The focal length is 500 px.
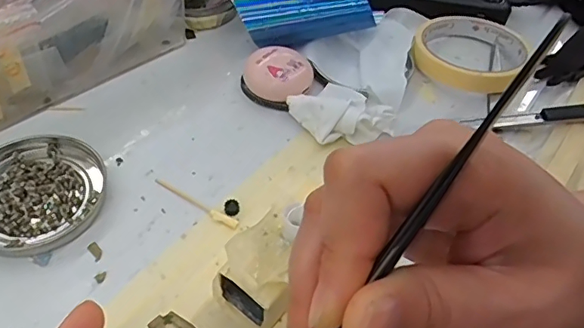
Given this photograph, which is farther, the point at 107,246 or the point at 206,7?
the point at 206,7

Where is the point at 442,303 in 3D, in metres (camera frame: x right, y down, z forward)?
(0.039, 0.036, 0.132)

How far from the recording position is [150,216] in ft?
0.932

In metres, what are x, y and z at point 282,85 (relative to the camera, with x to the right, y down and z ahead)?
(-0.006, -0.054, 0.339)

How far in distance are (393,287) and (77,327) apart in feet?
0.416

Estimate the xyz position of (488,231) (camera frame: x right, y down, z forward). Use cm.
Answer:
(5.5, 1.9, 14.3)

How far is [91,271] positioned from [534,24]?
0.438 metres

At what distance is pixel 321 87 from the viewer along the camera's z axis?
1.221 feet

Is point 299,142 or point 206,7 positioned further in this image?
point 206,7

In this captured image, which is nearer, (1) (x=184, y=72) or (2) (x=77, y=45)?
(2) (x=77, y=45)

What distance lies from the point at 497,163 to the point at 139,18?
0.283m

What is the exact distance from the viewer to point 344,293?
12.8cm

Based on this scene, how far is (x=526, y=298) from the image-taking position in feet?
0.459

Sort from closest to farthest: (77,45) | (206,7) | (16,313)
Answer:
(16,313)
(77,45)
(206,7)

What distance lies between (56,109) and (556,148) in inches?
13.31

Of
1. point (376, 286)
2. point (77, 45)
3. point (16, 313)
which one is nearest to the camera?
point (376, 286)

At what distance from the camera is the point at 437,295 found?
0.434 ft

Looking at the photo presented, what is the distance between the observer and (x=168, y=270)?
26.4 cm

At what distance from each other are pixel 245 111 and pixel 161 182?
0.082 meters

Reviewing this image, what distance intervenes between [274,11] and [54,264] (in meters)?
0.226

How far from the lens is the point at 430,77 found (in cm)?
38.5

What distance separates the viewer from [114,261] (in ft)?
0.865

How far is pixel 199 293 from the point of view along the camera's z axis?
0.256m
